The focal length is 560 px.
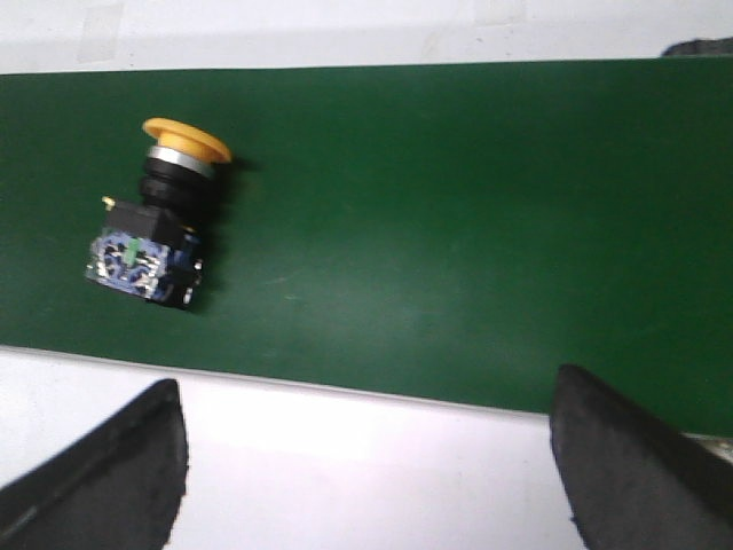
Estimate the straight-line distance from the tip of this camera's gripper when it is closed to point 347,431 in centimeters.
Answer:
19.1

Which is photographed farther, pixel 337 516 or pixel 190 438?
pixel 190 438

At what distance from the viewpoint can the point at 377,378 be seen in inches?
9.13

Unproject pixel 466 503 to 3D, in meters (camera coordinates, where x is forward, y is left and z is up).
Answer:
(0.278, -0.051, -0.118)

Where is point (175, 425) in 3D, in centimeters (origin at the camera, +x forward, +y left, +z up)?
(10.8, 3.5, -3.1)

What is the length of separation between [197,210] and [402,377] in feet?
0.397

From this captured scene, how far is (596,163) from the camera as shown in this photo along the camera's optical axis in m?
0.237

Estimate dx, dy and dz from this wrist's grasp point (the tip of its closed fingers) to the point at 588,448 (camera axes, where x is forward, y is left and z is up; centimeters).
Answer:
(-1.7, -3.7, -0.1)

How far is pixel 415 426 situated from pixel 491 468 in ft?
0.138

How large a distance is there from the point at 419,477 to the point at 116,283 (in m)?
0.172

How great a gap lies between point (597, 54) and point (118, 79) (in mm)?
265

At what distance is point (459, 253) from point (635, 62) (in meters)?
0.112

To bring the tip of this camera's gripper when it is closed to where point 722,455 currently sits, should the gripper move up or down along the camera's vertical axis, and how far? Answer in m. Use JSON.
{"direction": "down", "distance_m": 0.039}

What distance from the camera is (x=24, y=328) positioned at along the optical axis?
27.5 centimetres

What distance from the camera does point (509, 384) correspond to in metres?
0.220

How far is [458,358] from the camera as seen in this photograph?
22.7 centimetres

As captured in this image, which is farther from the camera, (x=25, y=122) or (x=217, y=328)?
(x=25, y=122)

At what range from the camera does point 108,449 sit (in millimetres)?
86

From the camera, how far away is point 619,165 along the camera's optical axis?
0.768ft

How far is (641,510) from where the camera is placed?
8.3 centimetres

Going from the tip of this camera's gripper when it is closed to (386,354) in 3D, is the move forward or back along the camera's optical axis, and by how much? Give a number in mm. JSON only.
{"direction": "forward", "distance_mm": 117}

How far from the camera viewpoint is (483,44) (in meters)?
0.341

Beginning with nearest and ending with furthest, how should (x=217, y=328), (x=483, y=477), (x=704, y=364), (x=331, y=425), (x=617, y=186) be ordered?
(x=704, y=364), (x=617, y=186), (x=217, y=328), (x=483, y=477), (x=331, y=425)

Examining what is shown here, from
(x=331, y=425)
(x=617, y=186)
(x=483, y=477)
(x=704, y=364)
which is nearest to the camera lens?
(x=704, y=364)

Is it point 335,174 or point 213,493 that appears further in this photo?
point 213,493

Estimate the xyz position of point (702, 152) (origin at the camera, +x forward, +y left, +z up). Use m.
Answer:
(0.228, -0.136, 0.044)

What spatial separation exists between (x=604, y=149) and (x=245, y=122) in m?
0.166
